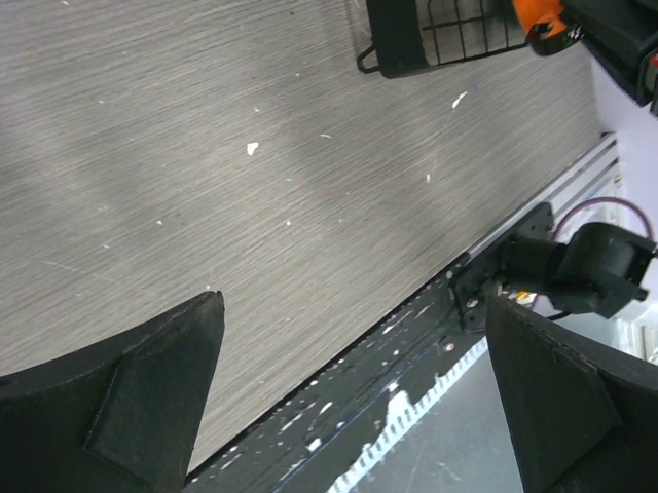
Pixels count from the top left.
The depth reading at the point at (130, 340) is 102 mm.
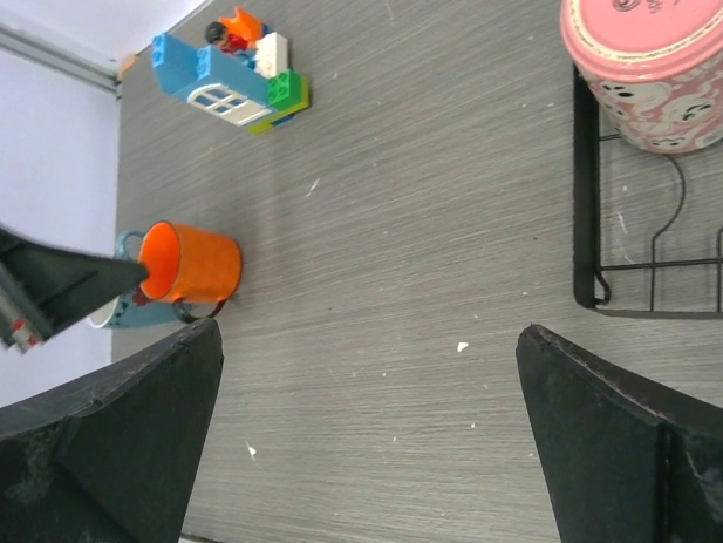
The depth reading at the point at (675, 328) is 320 mm.
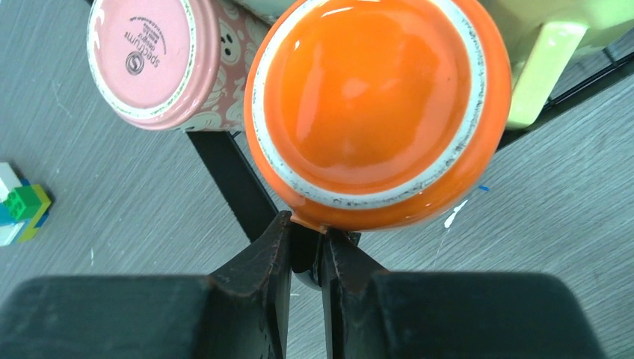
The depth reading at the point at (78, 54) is 380 mm.
